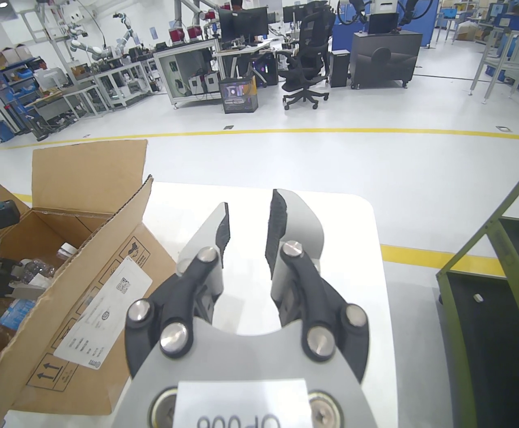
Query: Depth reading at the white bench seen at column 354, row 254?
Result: 35.2 cm
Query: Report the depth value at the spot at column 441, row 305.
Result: 72.8 cm
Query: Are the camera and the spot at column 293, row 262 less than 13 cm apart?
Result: Yes
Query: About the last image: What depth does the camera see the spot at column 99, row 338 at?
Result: 20.9 cm
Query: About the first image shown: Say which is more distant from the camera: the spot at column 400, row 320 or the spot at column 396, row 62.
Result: The spot at column 396, row 62
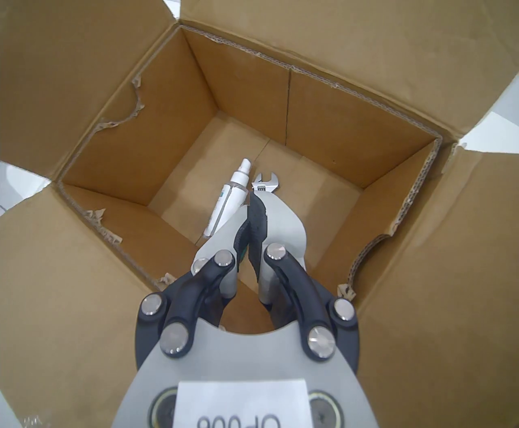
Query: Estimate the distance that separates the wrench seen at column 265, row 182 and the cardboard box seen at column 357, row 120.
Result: 16.0 cm
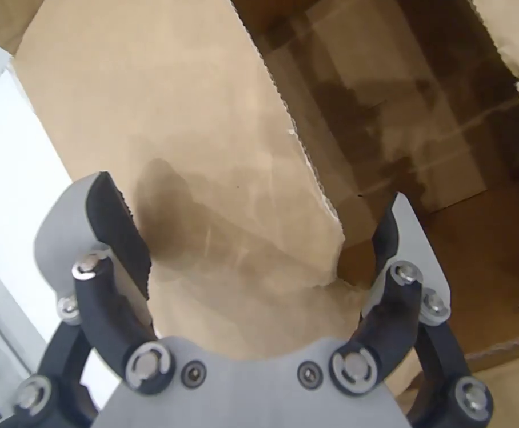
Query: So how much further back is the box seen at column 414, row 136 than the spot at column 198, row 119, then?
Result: 12.3 cm
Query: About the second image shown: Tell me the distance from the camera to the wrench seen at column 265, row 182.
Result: 31.0 cm
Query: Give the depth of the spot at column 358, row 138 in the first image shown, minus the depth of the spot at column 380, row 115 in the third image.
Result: 164.2 cm
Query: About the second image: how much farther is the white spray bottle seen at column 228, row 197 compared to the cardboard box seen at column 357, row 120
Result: 10.8 cm
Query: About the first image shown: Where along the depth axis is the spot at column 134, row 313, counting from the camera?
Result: 6.5 cm
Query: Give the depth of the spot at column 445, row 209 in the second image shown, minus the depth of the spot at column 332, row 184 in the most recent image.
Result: -13.5 cm
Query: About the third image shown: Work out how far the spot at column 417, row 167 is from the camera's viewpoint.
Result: 23.8 cm
